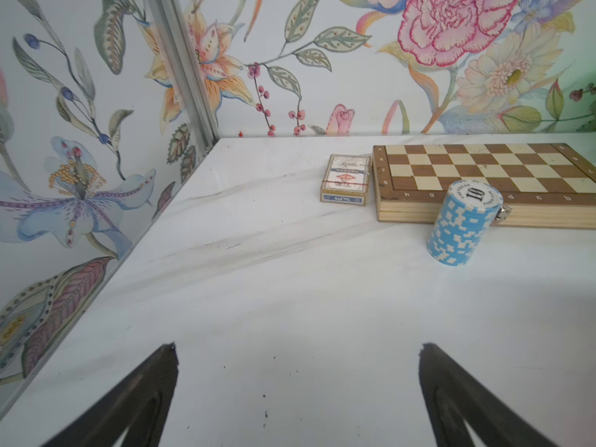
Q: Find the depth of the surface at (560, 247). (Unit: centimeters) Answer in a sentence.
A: The estimated depth of the surface at (560, 247) from the camera is 24.8cm.
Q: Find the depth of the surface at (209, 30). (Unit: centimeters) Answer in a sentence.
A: The estimated depth of the surface at (209, 30) from the camera is 42.3cm.
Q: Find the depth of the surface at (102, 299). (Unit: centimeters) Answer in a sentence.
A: The estimated depth of the surface at (102, 299) from the camera is 25.5cm.
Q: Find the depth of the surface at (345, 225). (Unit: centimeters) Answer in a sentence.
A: The estimated depth of the surface at (345, 225) from the camera is 29.5cm.
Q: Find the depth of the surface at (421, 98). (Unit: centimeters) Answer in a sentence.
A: The estimated depth of the surface at (421, 98) from the camera is 44.3cm.
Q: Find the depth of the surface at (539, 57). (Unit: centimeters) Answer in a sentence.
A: The estimated depth of the surface at (539, 57) from the camera is 38.4cm.
